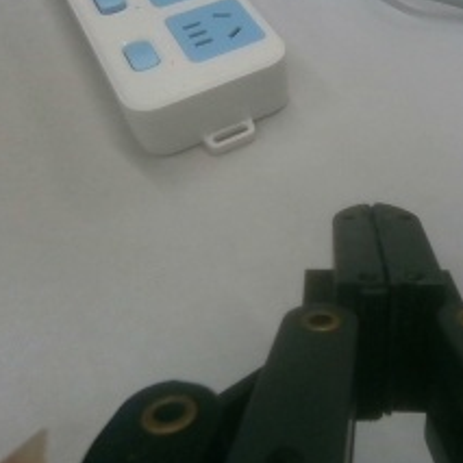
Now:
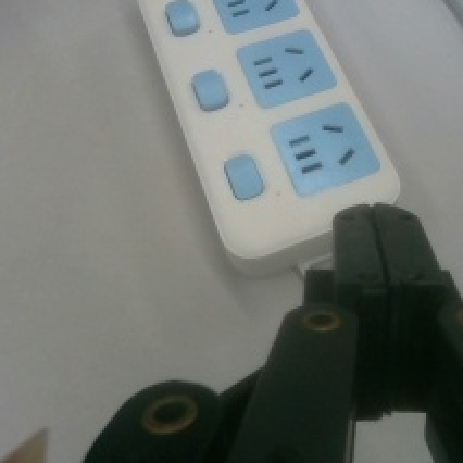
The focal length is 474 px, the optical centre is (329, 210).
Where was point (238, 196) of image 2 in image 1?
[135, 68]
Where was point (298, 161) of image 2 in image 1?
[191, 39]
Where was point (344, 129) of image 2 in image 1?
[232, 14]
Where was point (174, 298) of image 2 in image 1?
[86, 181]
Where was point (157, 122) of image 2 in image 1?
[68, 54]
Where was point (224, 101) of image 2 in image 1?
[122, 5]
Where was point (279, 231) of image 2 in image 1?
[174, 89]
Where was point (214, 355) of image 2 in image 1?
[125, 221]
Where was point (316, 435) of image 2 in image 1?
on the gripper
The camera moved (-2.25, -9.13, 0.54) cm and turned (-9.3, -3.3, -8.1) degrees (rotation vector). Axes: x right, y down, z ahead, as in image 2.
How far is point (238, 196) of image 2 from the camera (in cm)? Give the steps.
In image 1: (135, 68)
Lens distortion: small
Corrected for the turn = (135, 68) rotated by (9.3, 3.3, 8.1) degrees = (182, -43)
Disparity in y = -43 − 196 = -239 px
Pixels from centre = -43 − 210 = -253 px
Depth = (focal length × move down − pixels from centre × move ahead) / disparity = (474 × (-9.13) − (-253) × 0.54) / (-239) = (-4327.62 − (-136.62)) / (-239) = -4191 / (-239) = 17.5 cm
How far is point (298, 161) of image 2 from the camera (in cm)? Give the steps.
In image 1: (191, 39)
Lens distortion: small
Corrected for the turn = (191, 39) rotated by (9.3, 3.3, 8.1) degrees = (243, -68)
Disparity in y = -68 − 161 = -229 px
Pixels from centre = -68 − 210 = -278 px
Depth = (focal length × move down − pixels from centre × move ahead) / disparity = (474 × (-9.13) − (-278) × 0.54) / (-229) = (-4327.62 − (-150.12)) / (-229) = -4177.5 / (-229) = 18.2 cm
